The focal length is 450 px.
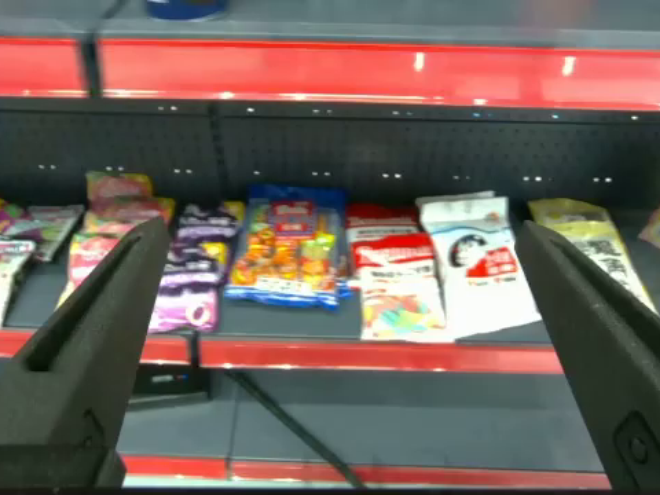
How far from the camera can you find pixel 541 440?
94.0cm

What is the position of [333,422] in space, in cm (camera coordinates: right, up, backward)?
(0.5, -36.4, -93.2)

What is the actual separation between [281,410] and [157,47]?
78.0 cm

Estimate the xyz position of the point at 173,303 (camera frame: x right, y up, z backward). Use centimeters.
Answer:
(-22.2, -7.9, -62.7)

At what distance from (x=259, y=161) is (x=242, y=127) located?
6.6 cm

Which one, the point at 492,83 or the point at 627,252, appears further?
the point at 627,252

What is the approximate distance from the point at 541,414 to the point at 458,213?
53.8 centimetres

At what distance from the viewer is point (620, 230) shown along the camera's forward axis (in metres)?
0.80

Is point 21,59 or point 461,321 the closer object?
point 21,59

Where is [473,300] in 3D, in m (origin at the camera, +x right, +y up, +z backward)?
(0.202, -0.076, -0.651)

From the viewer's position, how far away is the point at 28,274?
681 millimetres

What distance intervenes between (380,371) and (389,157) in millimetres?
495

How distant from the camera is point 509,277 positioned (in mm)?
668

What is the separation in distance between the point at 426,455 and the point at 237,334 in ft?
1.73

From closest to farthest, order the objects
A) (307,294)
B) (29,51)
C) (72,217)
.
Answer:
(29,51) < (307,294) < (72,217)

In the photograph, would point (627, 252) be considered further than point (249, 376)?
No

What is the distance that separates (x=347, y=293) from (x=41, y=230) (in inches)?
20.34

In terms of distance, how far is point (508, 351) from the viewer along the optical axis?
632 millimetres

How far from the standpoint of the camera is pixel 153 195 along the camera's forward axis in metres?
0.80

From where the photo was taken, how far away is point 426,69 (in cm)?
32.2

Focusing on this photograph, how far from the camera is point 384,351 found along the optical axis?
62.0 centimetres

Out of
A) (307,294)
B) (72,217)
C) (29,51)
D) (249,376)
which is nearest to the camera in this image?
(29,51)

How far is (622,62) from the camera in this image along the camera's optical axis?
1.063 ft
